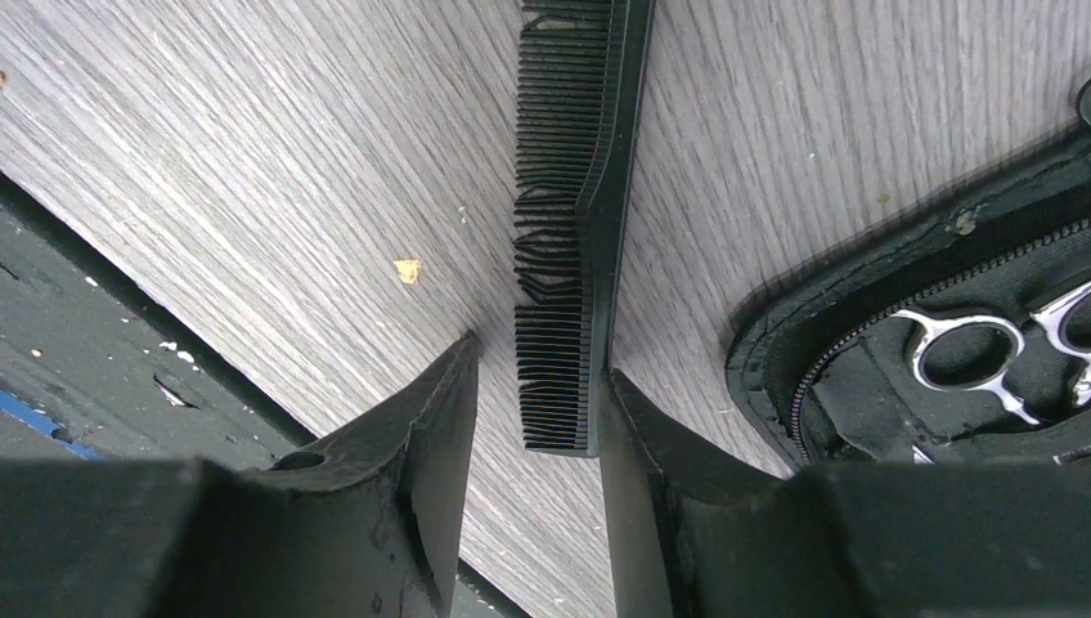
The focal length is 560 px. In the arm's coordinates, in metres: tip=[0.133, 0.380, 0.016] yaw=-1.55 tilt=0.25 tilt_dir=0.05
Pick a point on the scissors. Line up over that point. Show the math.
Scissors: at (1051, 314)
Where the gripper would land: (537, 372)
Gap right in the picture ≈ 0.118 m
Gap up in the picture ≈ 0.027 m
Picture right, in the arm's axes = (cos(yaw), sin(yaw)) = (cos(-1.55), sin(-1.55)) = (0.021, -1.000)
Picture up, in the arm's axes = (-sin(yaw), cos(yaw)) = (1.000, 0.021)
Move = gap right × picture right + gap up × picture up = 0.118 × (0.021, -1.000) + 0.027 × (1.000, 0.021) = (0.029, -0.117) m
New position = tip + move = (0.133, 0.380) + (0.029, -0.117) = (0.162, 0.263) m
Length of the move = √(0.029² + (-0.117)²) = 0.121 m
Lined up to begin with (within 0.02 m)? 0.121 ≥ 0.02, so no
